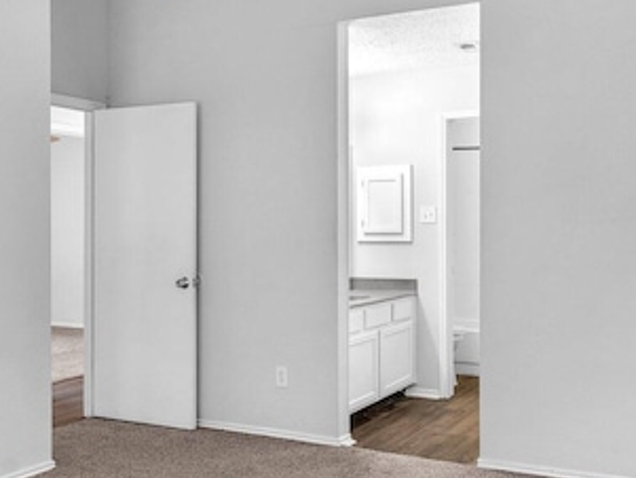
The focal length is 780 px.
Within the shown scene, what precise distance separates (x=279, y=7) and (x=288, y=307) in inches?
64.5

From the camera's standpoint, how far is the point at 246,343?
14.4 feet

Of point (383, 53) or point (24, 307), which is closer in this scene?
point (24, 307)

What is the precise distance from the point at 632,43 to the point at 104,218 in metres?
3.12

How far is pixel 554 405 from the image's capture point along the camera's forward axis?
3520mm

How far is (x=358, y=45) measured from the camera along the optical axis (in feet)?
17.0

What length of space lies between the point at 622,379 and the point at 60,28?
3.58m

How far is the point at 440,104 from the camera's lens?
5.75 m

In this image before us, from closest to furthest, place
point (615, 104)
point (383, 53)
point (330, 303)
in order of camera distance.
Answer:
point (615, 104) → point (330, 303) → point (383, 53)

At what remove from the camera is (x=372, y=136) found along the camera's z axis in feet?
19.9

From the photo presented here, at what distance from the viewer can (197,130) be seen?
4.53m

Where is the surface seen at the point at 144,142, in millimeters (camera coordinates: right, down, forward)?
(-1009, -561, 4639)

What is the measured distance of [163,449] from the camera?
4087 mm

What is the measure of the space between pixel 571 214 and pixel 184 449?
229cm

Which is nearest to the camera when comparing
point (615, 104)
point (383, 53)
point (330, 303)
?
point (615, 104)

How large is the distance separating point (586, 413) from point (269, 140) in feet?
7.14

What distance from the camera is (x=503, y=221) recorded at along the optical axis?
12.0 ft

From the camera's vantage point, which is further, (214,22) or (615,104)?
(214,22)

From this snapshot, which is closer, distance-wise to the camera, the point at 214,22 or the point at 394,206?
the point at 214,22

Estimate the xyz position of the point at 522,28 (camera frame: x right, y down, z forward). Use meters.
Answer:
(0.96, -0.98, 3.61)

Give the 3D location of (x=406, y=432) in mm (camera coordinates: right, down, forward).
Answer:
(529, 1145, 4549)

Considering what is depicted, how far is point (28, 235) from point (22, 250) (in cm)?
8

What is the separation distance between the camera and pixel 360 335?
4.84 m
